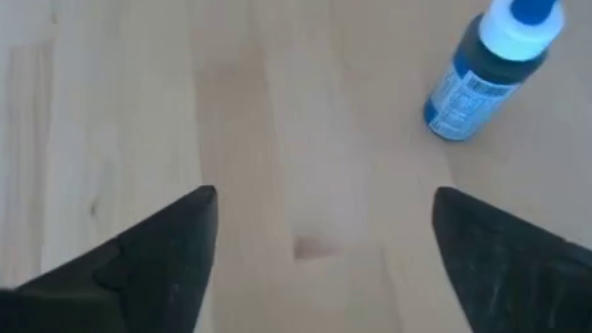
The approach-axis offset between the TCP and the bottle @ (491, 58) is 8.1 centimetres.
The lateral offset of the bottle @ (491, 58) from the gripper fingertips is 7.6 centimetres right.
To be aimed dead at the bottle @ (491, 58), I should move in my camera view up.
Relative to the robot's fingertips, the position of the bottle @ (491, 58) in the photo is higher.
